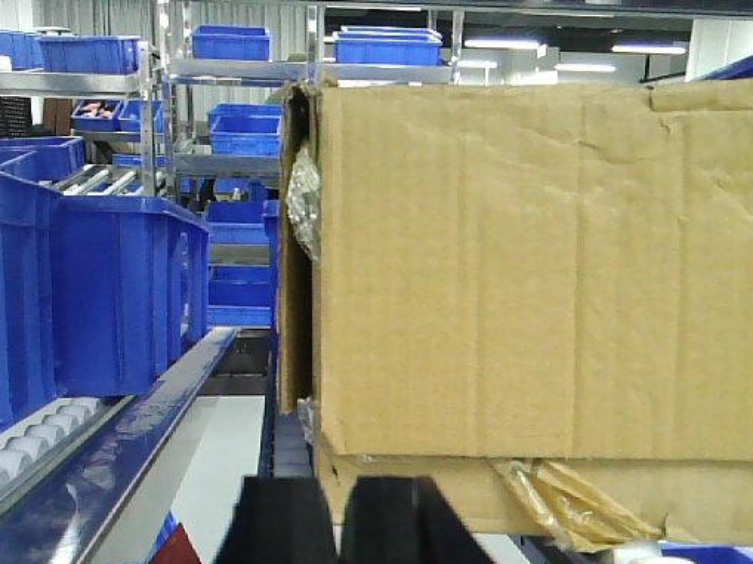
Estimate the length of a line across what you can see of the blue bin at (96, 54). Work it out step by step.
True span ≈ 29.1 cm
Opposite edges: (43, 54), (138, 54)
Apparent span = 138 − 43 = 95 px
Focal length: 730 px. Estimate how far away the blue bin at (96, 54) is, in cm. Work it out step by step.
Depth = focal length × true span / apparent span = 730 × 29.1 / 95 = 223.6 cm
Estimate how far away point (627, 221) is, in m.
0.30
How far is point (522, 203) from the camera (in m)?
0.30
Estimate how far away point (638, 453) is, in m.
0.30
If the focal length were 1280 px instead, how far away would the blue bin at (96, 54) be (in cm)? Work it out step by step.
Depth = focal length × true span / apparent span = 1280 × 29.1 / 95 = 392.1 cm
